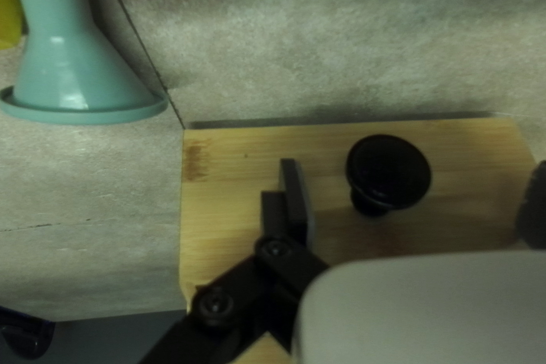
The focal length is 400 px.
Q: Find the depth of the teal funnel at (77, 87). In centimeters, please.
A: 11.8cm, roughly.
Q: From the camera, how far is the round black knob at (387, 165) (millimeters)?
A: Roughly 158mm.
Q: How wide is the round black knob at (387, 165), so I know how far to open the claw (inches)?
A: 1.3in wide.
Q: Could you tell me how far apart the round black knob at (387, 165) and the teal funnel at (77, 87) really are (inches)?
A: Close to 4.5in.
